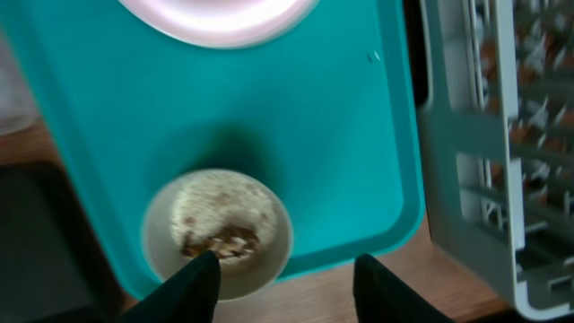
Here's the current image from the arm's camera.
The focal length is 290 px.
> Estimate the sideways and vertical offset of the grey dish rack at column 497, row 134 from the gripper's line of sight.
You point straight at the grey dish rack after moving 5.4 in to the right and 0.2 in up.
> What's the forward offset of the grey dish rack from the fingertips along the tool axis?
The approach depth from the fingertips to the grey dish rack is about 4.2 in.
